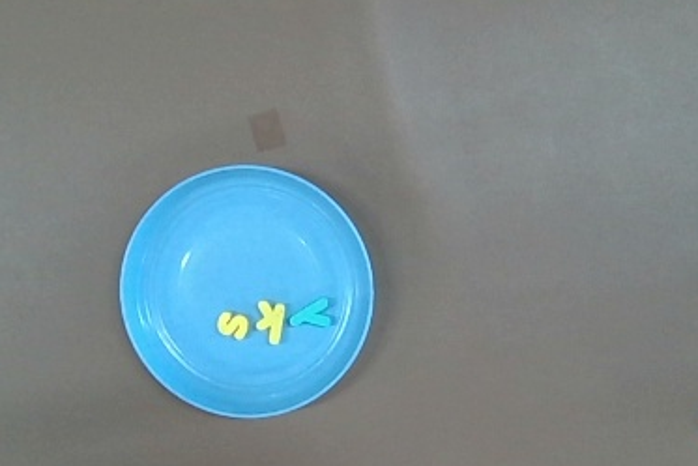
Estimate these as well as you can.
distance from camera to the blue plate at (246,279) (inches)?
23.1in
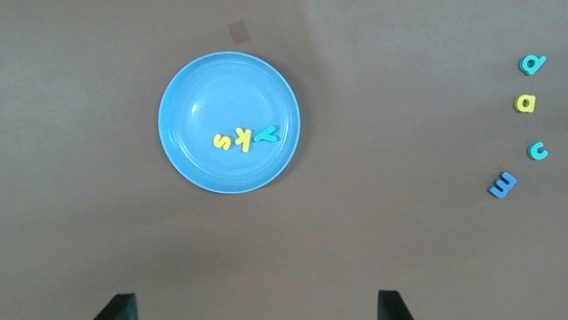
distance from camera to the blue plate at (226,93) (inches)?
22.9in
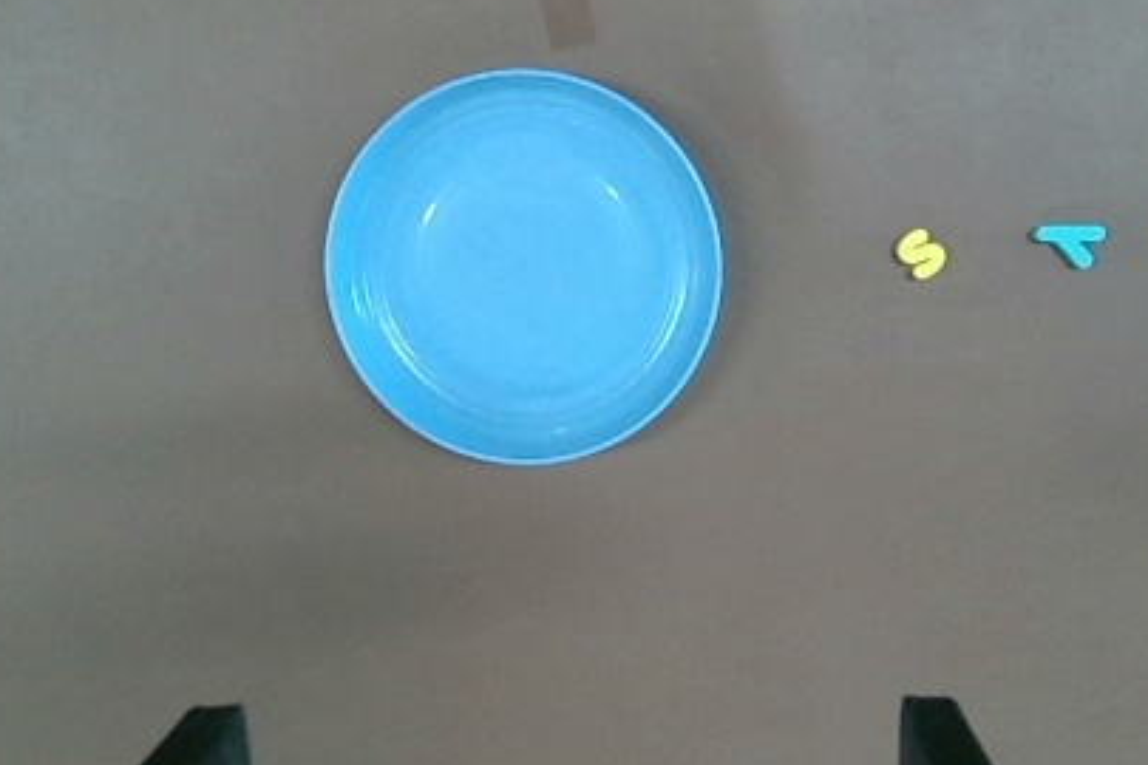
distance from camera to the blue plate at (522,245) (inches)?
22.4in
